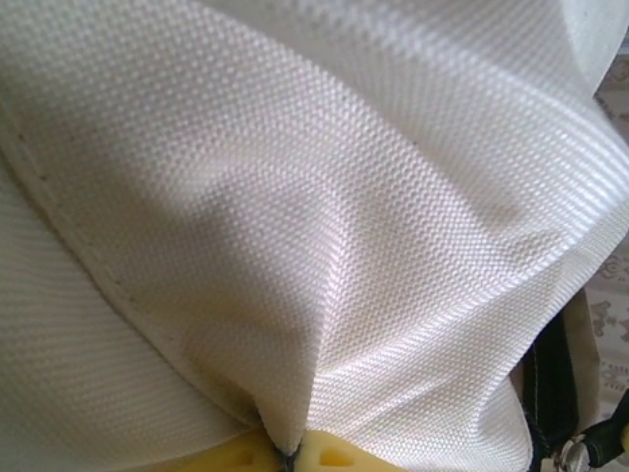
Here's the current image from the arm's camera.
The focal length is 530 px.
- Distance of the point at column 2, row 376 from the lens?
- 2.4 inches
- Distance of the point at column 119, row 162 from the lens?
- 2.6 inches
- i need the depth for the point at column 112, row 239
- 2.8 inches
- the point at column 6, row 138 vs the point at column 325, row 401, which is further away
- The point at column 325, row 401
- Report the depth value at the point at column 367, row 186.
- 3.3 inches
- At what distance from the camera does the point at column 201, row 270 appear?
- 3.0 inches
